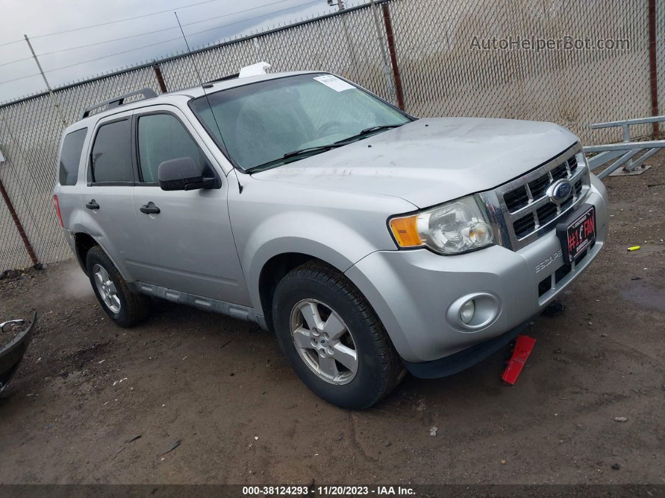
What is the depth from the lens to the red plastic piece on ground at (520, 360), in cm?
322.5
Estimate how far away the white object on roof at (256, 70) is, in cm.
435.9
